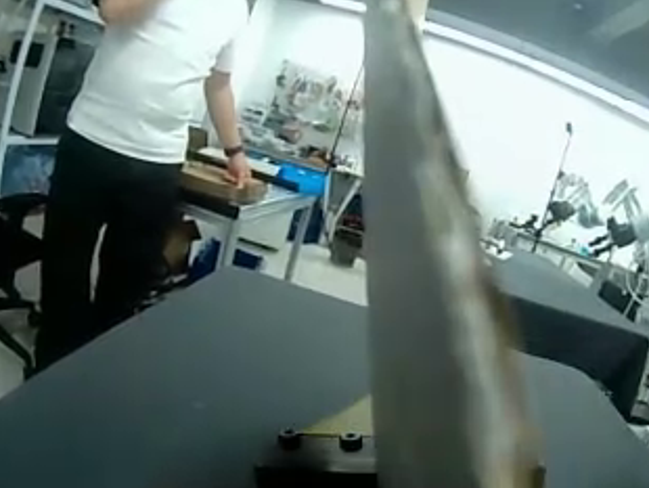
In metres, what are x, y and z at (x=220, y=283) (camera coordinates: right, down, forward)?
(-0.165, 0.062, 0.685)

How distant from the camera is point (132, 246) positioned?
1136 millimetres

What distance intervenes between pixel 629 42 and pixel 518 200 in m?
2.295

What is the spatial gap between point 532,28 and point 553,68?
1.680 feet

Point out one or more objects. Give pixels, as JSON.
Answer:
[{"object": "lid", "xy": [434, 285]}]

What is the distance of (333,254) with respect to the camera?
12.894 ft

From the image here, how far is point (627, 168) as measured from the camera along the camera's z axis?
4.195 m

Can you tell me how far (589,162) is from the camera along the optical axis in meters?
4.263

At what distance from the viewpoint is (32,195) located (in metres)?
1.152

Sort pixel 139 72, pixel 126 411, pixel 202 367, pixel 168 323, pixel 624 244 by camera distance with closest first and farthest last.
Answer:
pixel 126 411, pixel 202 367, pixel 168 323, pixel 139 72, pixel 624 244

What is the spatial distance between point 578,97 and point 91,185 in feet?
16.222

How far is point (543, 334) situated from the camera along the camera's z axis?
112.5cm

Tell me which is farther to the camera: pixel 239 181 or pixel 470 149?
pixel 470 149

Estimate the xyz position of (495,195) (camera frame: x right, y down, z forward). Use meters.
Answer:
(1.819, -0.520, 4.464)

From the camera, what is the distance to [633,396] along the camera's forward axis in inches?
42.74

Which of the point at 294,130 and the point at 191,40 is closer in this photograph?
the point at 191,40

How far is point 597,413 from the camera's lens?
53.4cm

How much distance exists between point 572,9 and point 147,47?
15.078 feet
